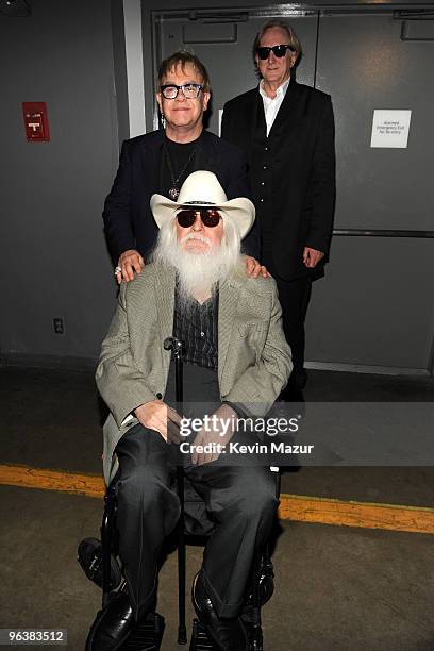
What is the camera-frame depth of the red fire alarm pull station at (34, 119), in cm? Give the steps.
Opposite edges: (34, 102), (38, 142)
Real size across the line of sight ~ 30.8 cm
Size in pixels = sqrt((38 - 34)**2 + (142 - 102)**2) = 40 px
Focal length ~ 500 px
Depth = focal length * real size / size in pixels = 500 * 30.8 / 40 = 385.0 cm
